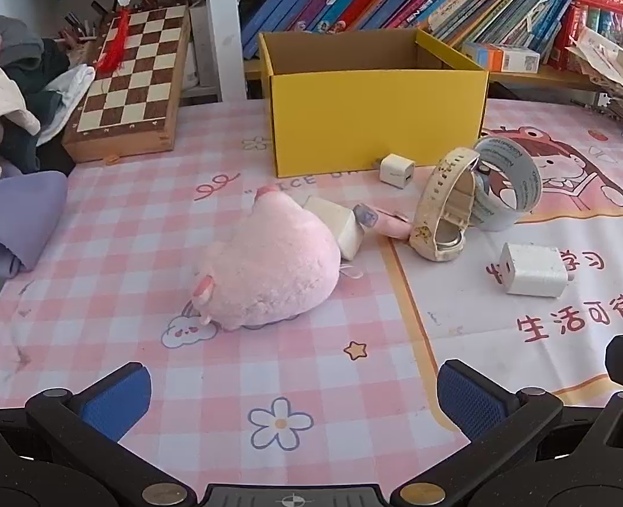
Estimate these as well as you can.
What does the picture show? A robot gripper faces a table with a pink checked cloth, holding a pink plush toy, a yellow box, a chessboard, white chargers and rolls of tape, with a row of books behind.
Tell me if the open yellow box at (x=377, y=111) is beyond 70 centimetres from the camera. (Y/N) N
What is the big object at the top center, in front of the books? It is an open yellow cardboard box.
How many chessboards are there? Just one.
